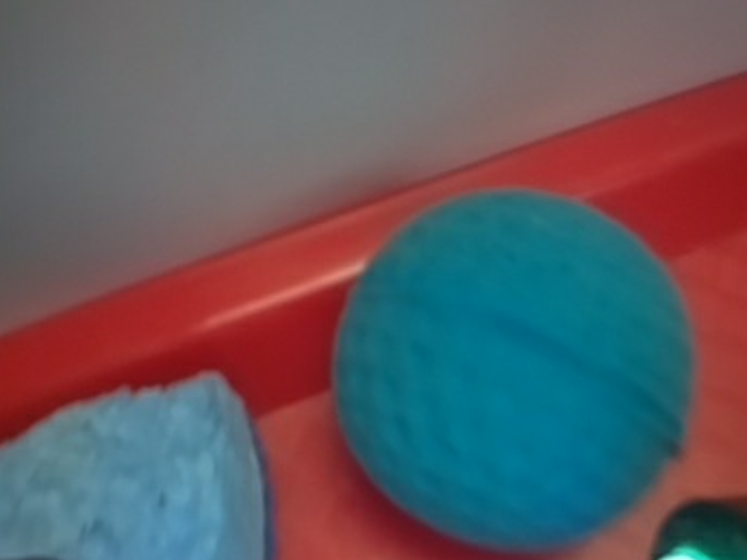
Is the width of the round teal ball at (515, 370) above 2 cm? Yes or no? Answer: yes
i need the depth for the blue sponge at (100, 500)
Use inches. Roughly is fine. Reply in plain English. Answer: From where the picture was taken, the blue sponge at (100, 500) is about 3 in away.
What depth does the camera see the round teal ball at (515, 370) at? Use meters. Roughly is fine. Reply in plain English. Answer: The round teal ball at (515, 370) lies at roughly 0.07 m from the camera.
